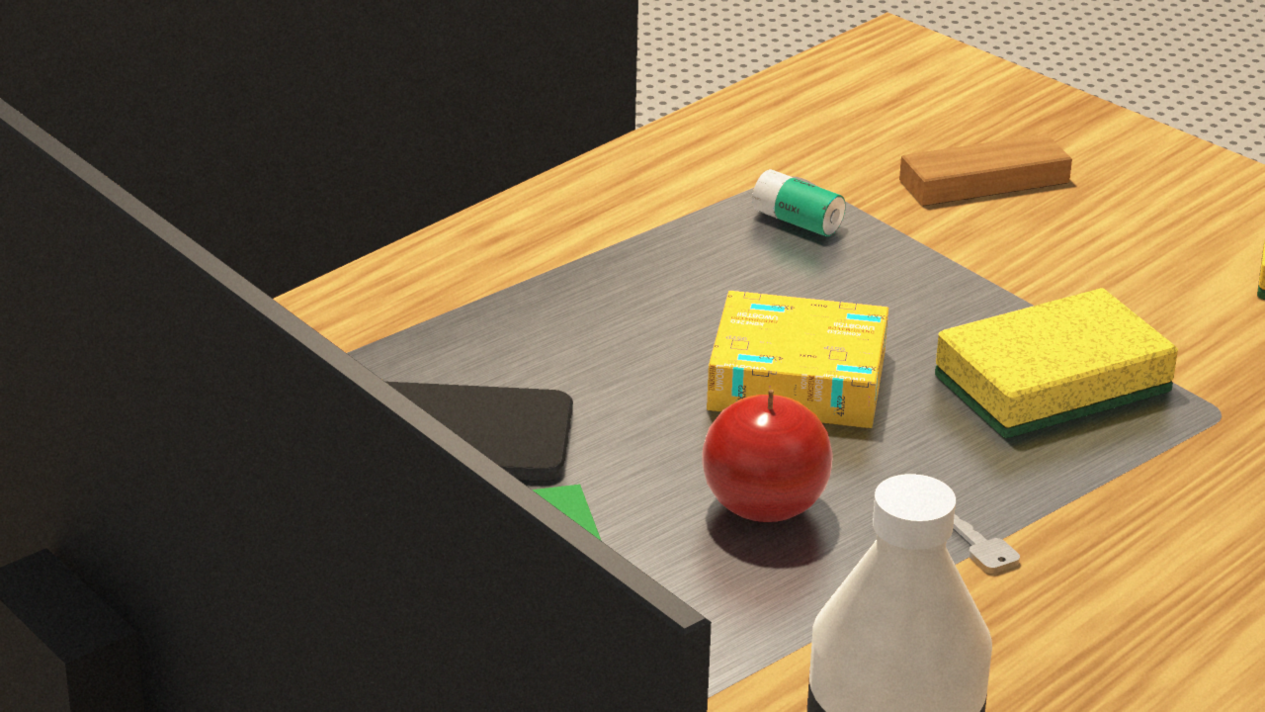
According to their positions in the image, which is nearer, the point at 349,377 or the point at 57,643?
the point at 349,377

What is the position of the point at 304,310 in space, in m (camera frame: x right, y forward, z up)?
(-0.184, 1.534, 0.026)

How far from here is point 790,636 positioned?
4.245 ft

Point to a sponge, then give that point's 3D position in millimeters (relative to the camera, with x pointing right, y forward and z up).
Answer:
(1054, 362), at (224, 1450, -3)

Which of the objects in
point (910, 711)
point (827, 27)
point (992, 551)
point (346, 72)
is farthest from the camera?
point (827, 27)

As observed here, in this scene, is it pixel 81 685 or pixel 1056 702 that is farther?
pixel 1056 702

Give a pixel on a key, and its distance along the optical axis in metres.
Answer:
(987, 550), 1.348 metres

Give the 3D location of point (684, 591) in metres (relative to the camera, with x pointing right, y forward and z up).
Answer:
(0.025, 1.321, -0.114)

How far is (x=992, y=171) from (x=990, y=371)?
0.799ft

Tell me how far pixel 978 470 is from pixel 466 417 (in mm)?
268

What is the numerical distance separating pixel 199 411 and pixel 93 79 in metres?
0.997

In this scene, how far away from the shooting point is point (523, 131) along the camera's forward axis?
203.2cm

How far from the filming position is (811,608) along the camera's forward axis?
1.312 metres

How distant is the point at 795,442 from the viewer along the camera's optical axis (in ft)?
4.389

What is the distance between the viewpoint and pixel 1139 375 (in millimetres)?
1461

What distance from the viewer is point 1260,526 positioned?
137.7cm

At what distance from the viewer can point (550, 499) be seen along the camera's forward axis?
128.8cm

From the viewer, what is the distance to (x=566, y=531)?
62.9cm

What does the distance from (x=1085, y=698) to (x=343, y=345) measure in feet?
1.544
